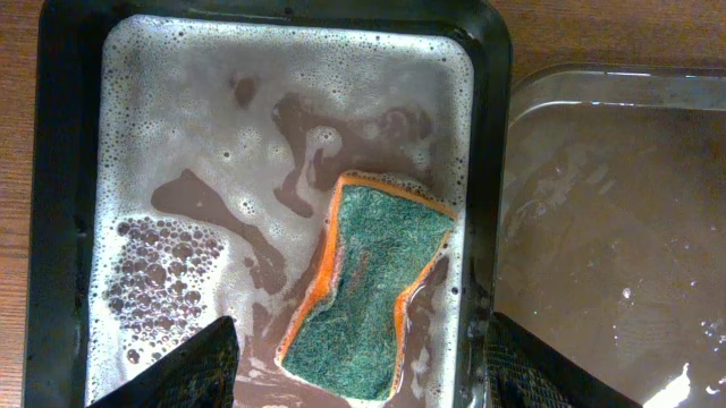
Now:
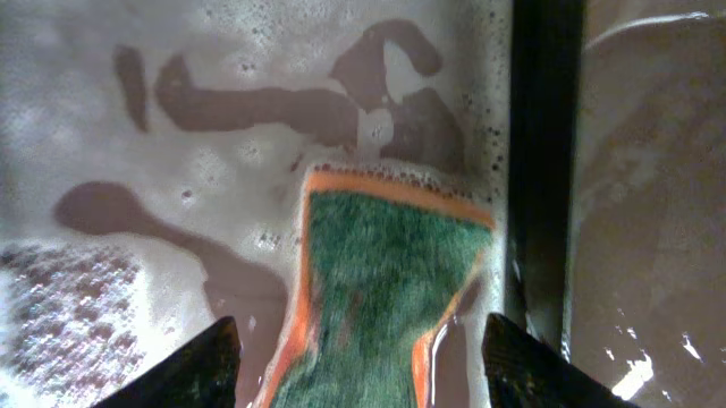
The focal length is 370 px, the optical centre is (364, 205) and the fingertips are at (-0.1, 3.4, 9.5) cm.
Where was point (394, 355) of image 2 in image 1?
[387, 295]
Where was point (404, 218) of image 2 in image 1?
[400, 205]
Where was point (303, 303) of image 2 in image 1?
[329, 261]
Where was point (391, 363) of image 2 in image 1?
[384, 300]
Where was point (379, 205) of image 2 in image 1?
[386, 196]
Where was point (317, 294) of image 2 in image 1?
[340, 252]
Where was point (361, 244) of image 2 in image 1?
[371, 220]
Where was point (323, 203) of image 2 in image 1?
[351, 191]
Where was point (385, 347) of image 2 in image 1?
[381, 289]
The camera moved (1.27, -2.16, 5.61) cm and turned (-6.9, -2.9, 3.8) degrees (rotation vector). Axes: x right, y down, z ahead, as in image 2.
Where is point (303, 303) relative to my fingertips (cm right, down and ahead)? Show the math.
Same point in image 1: (329, 261)
Lens distortion: small
Corrected for the turn = (329, 261) rotated by (6.9, 2.9, -3.8) degrees = (350, 217)
Parallax in y = 217 - 303 = -86 px
Pixels from centre = 217 - 205 = 12 px
Depth = (focal length * move down - pixels from centre * move ahead) / parallax = (370 * (-2.16) - 12 * 5.61) / (-86) = (-799.2 - 67.32) / (-86) = -866.52 / (-86) = 10.1 cm
Right of the camera = (x - centre x) * depth / focal length = (303 - 364) * 10.1 / 370 = -1.7 cm
Down from the camera = (y - centre y) * depth / focal length = (303 - 205) * 10.1 / 370 = 2.7 cm
Offset = (right, down, depth) - fingertips = (-1.7, 2.7, 10.1) - (-0.1, 3.4, 9.5) = (-1.6, -0.7, 0.6) cm
Between the fingers? maybe
